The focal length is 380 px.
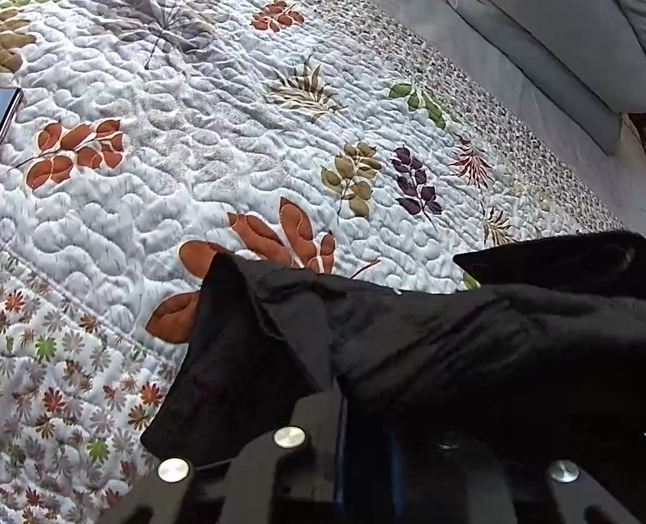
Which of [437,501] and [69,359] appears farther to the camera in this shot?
[69,359]

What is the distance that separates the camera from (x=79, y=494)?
14.3 centimetres

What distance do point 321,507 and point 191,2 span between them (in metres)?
0.453

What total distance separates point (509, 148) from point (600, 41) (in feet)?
1.510

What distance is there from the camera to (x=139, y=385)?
181mm

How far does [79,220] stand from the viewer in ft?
0.638

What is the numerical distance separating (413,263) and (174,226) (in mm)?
195

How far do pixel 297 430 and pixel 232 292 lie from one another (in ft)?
0.425

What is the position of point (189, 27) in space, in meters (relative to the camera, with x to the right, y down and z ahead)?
(-0.138, -0.229, 0.302)

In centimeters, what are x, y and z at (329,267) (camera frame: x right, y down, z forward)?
(0.4, 0.4, 27.2)

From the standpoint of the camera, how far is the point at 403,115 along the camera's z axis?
1.368 ft

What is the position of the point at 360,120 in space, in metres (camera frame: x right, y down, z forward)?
(0.037, -0.149, 0.375)

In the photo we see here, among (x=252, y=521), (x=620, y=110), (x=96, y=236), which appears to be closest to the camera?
(x=252, y=521)

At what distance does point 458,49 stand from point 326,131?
1.564 ft

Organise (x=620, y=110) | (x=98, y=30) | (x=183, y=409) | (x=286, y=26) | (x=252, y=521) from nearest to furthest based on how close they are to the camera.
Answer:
(x=252, y=521) → (x=183, y=409) → (x=98, y=30) → (x=286, y=26) → (x=620, y=110)

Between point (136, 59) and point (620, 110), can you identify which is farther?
point (620, 110)

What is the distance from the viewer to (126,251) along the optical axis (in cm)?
20.8

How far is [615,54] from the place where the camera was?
576 mm

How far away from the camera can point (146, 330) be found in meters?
0.197

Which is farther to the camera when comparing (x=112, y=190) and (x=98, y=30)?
(x=98, y=30)

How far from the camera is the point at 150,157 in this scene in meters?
0.238

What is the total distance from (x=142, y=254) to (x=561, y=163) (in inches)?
28.37

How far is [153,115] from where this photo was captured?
0.252 meters
